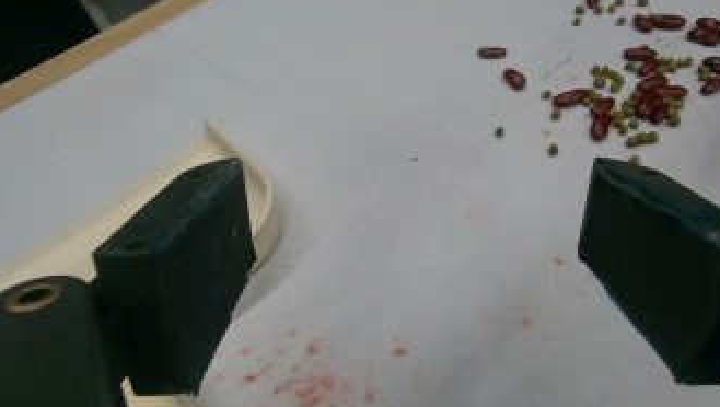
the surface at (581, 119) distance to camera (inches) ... 9
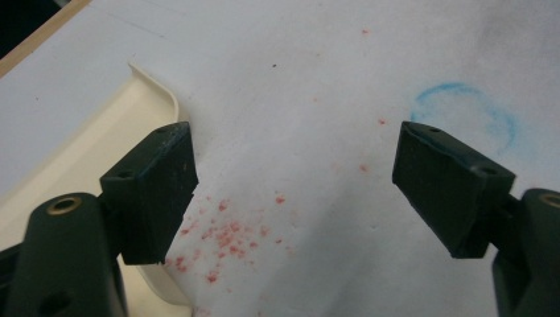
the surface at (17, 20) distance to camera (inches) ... 49
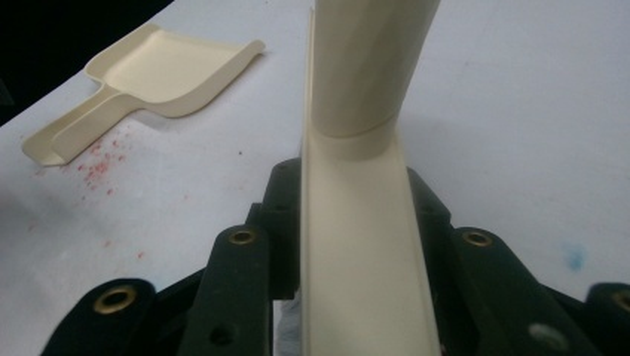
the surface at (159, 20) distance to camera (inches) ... 16
